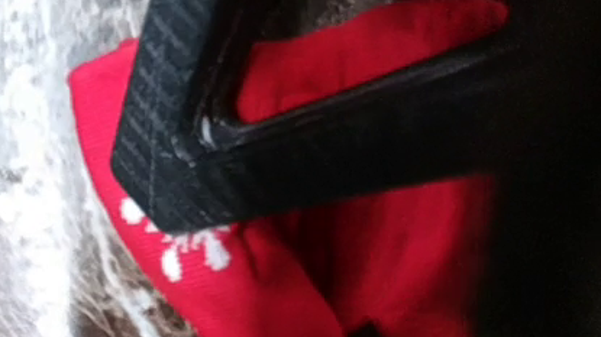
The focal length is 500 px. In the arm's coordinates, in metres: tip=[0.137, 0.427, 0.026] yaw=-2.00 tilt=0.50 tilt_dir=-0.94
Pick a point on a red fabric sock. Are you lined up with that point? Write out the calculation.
Red fabric sock: pixel (275, 289)
Spot straight below the gripper: (281, 290)
Gap right in the picture ≈ -0.003 m
Gap up in the picture ≈ 0.006 m
Picture right, in the arm's axes = (cos(yaw), sin(yaw)) = (cos(-2.00), sin(-2.00)) = (-0.416, -0.909)
Picture up, in the arm's axes = (-sin(yaw), cos(yaw)) = (0.909, -0.416)
Move = gap right × picture right + gap up × picture up = -0.003 × (-0.416, -0.909) + 0.006 × (0.909, -0.416) = (0.007, 0.000) m
Target = tip + move = (0.137, 0.427) + (0.007, 0.000) = (0.144, 0.427) m
Distance to move = √(0.007² + 0.000²) = 0.007 m
Lined up (within 0.02 m)? 0.007 < 0.02, so yes
